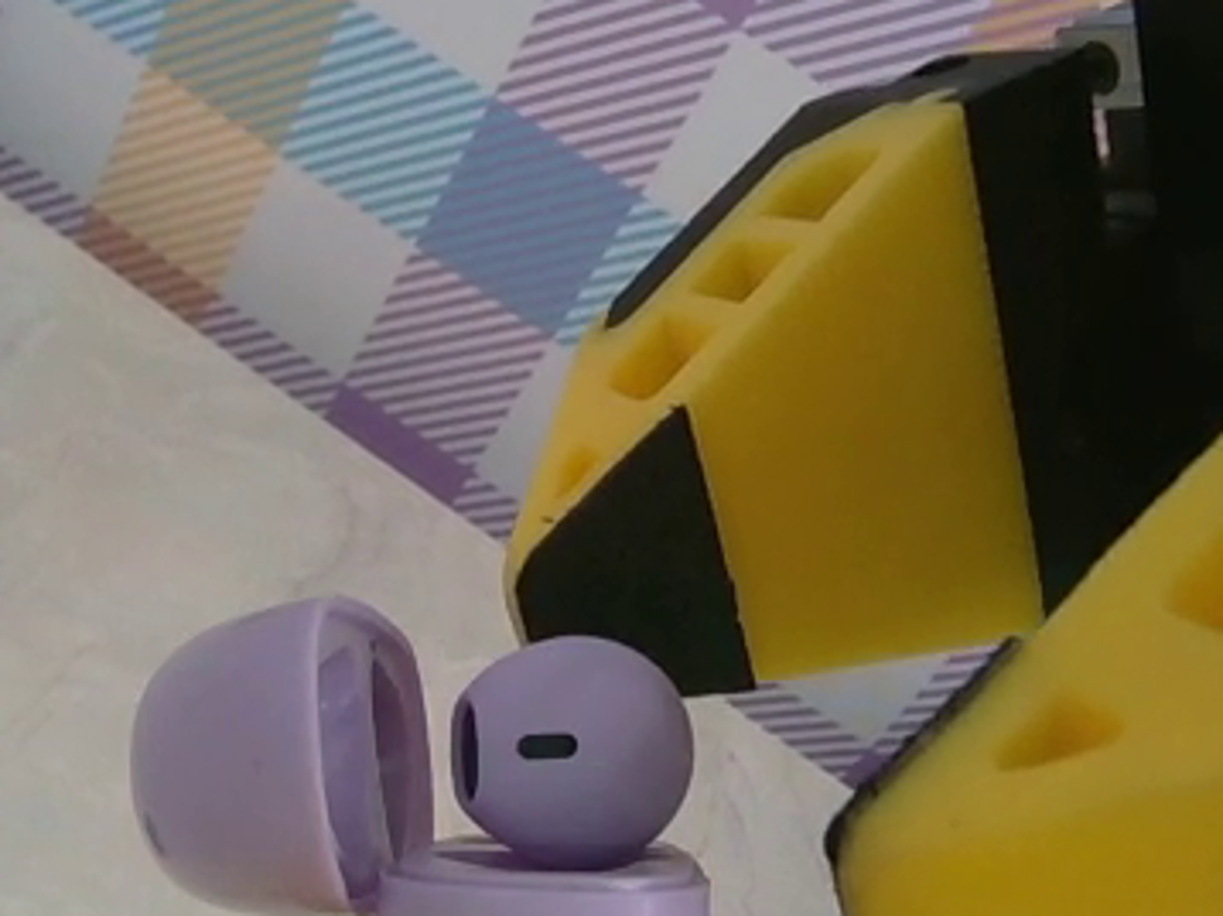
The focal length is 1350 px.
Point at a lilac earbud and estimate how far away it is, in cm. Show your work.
Location: (572, 733)
Edges: (452, 753), (691, 753)
Apparent span = 691 - 452 = 239 px
True span ~ 1.5 cm
Distance = focal length * true span / apparent span = 1350 * 1.5 / 239 = 8.5 cm
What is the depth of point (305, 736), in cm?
8.1
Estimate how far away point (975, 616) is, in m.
0.138
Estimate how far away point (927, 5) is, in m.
0.590
